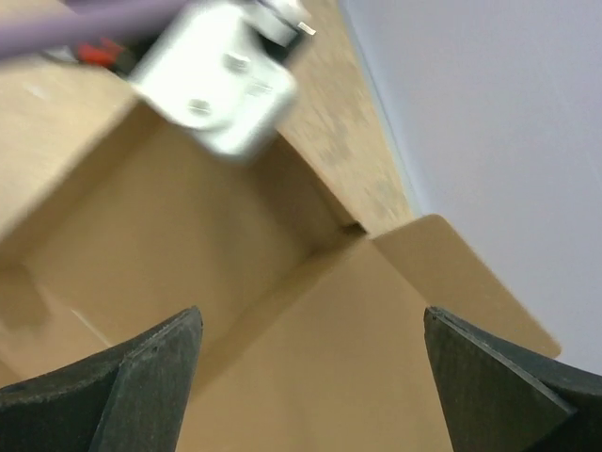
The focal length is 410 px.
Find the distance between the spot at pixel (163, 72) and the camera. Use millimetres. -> Depth: 147 mm.
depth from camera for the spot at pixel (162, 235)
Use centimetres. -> The camera is 38.0 cm from the spot at pixel (162, 235).
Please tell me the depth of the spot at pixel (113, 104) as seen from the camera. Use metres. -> It's roughly 0.481 m from the lens.
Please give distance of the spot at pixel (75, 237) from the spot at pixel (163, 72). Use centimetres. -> Just about 29.5 cm.
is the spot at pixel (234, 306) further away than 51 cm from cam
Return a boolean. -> False
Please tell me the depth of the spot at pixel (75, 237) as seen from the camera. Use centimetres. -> I'd estimate 38.6 cm.
